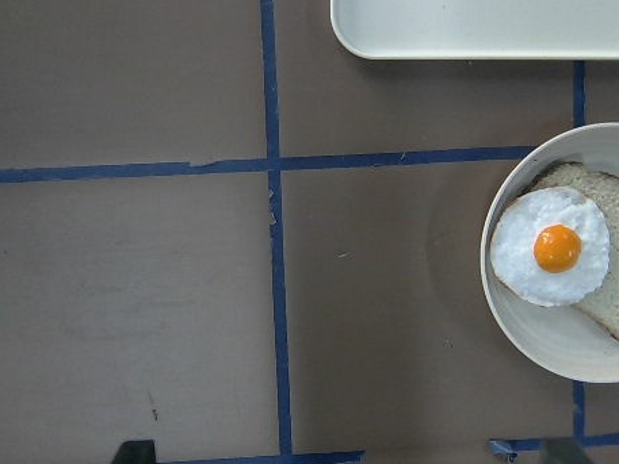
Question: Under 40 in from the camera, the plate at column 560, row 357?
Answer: Yes.

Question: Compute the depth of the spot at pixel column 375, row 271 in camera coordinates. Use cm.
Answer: That's 49.7 cm.

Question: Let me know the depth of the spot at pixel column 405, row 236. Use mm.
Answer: Depth: 496 mm.

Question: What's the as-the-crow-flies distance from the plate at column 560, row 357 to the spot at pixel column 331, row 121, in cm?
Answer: That's roughly 25.6 cm.

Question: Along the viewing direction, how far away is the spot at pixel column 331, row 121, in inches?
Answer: Roughly 19.0 in.

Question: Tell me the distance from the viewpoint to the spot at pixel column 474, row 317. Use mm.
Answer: It's about 506 mm away.

